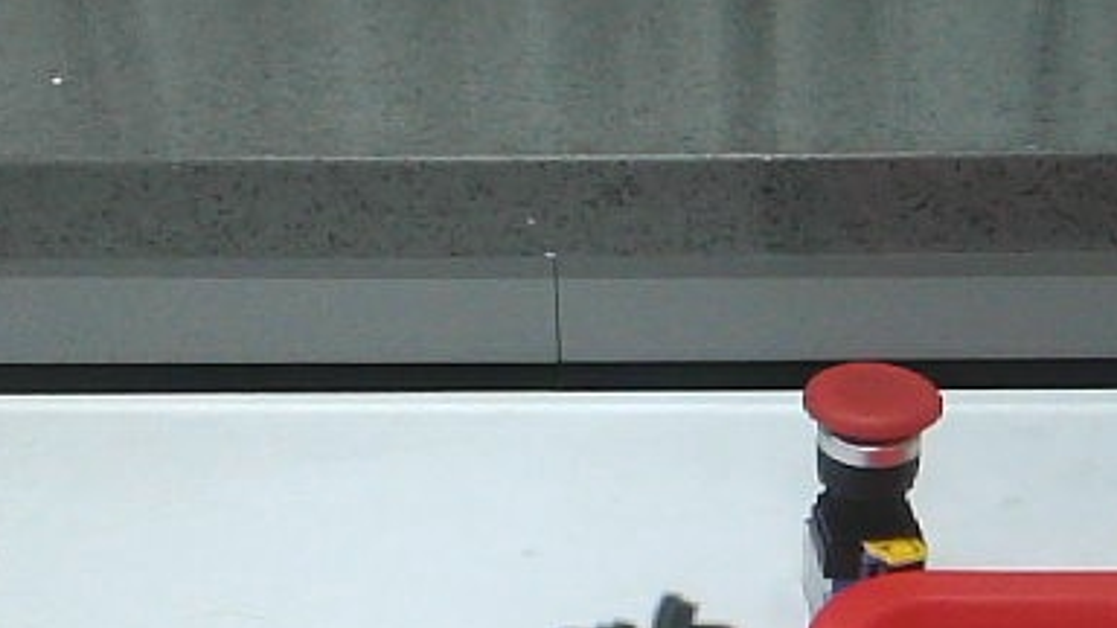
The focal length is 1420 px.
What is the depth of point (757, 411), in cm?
55.1
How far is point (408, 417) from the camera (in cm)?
55.0
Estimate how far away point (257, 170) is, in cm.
52.6
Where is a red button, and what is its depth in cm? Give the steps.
Location: (859, 399)
Edge pixels: (807, 404), (943, 404)
Size in the image = 943 − 807 = 136 px
True size ≈ 3.7 cm
Depth = focal length × true size / size in the image = 1420 × 3.7 / 136 = 38.6 cm
